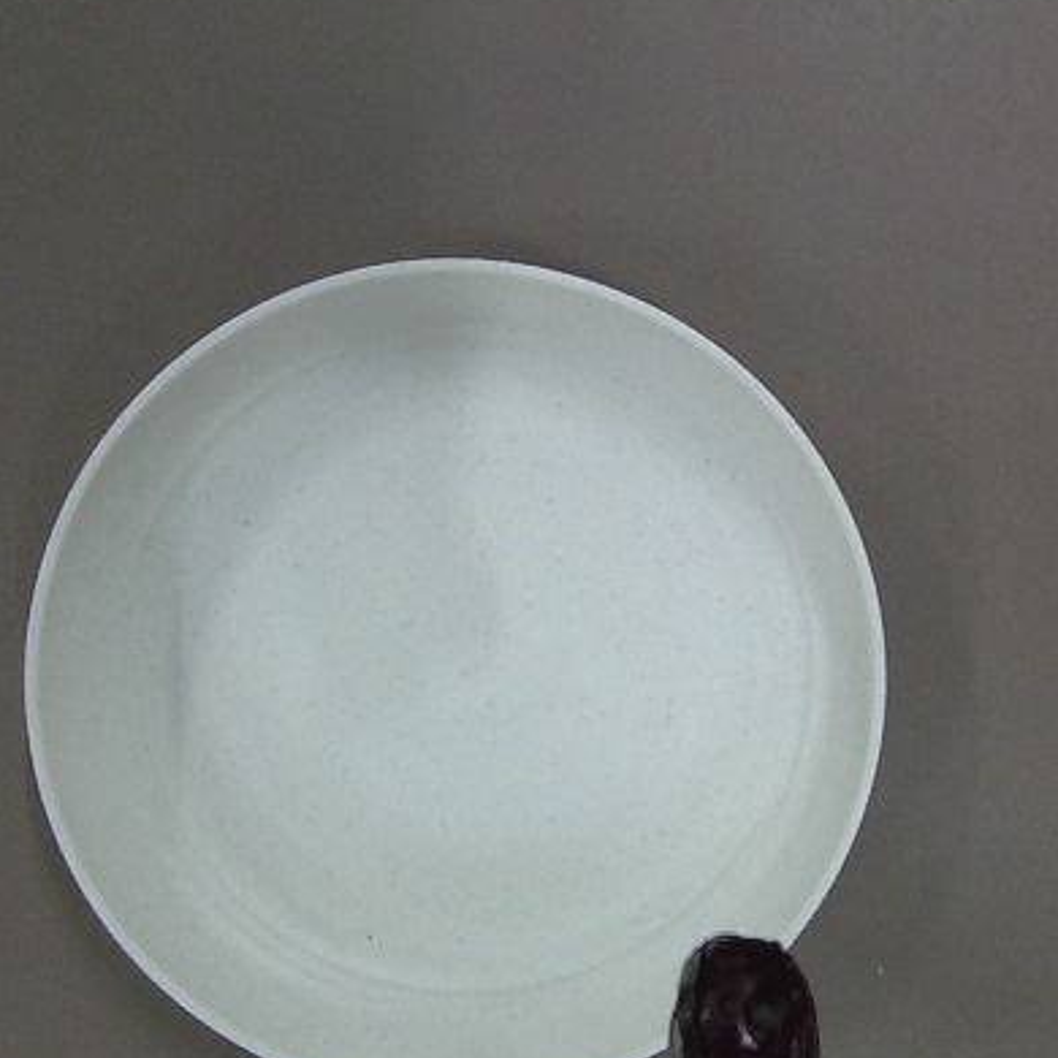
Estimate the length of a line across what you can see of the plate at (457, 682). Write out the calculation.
True size ~ 18.7 cm
Edges: (126, 948), (775, 405)
Size in pixels = sqrt((775 - 126)**2 + (948 - 405)**2) = 846 px
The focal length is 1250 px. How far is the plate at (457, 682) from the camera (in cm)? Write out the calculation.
Depth = focal length * true size / size in pixels = 1250 * 18.7 / 846 = 27.6 cm
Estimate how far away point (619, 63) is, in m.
0.305
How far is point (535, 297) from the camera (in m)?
0.281
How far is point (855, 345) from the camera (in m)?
0.314
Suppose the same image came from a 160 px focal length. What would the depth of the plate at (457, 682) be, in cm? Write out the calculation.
Depth = focal length * true size / size in pixels = 160 * 18.7 / 846 = 3.5 cm
